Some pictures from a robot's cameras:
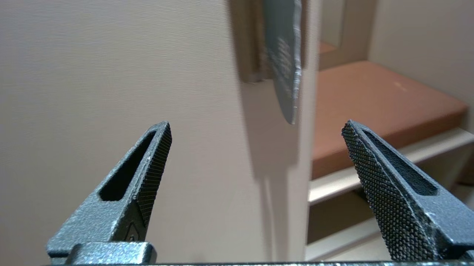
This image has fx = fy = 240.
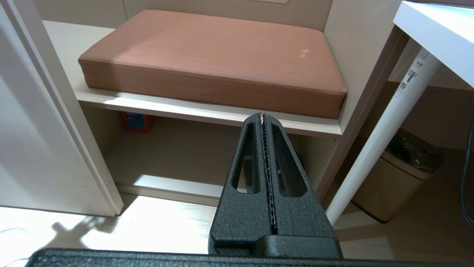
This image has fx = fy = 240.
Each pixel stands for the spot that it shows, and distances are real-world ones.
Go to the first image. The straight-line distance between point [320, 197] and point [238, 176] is 378 millimeters.
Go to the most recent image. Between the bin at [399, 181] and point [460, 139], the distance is 753 millimeters.
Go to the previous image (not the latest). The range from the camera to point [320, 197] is 638 millimeters.
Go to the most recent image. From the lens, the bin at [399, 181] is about 764 millimeters away.
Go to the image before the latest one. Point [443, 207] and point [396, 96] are 857 millimeters apart.
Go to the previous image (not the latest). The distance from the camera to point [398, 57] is 896 millimeters.
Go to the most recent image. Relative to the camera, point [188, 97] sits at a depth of 636 millimeters.
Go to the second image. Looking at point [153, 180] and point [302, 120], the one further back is point [153, 180].
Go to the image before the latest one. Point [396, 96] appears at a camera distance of 781 millimeters.
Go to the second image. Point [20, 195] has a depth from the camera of 767 millimeters.
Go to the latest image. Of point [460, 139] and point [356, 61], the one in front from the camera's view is point [356, 61].
